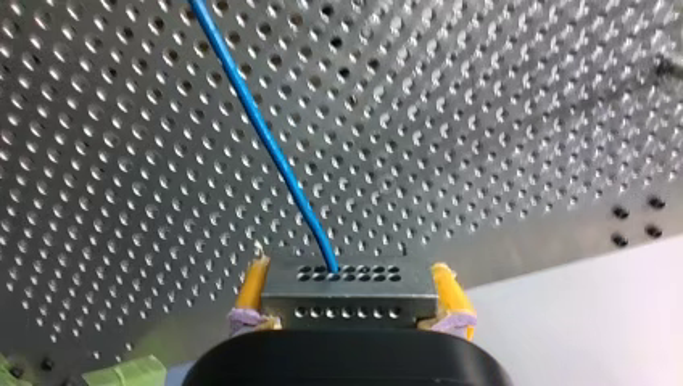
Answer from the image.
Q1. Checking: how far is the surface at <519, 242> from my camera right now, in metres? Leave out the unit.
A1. 0.396

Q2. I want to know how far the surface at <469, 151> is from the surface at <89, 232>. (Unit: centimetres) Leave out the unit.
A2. 28.0

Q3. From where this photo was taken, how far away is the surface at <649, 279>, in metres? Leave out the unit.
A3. 0.434

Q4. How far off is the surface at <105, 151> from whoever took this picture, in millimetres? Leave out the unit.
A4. 323

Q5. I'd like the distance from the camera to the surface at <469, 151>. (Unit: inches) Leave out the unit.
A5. 13.7

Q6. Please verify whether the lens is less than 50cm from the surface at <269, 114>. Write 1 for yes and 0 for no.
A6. 1

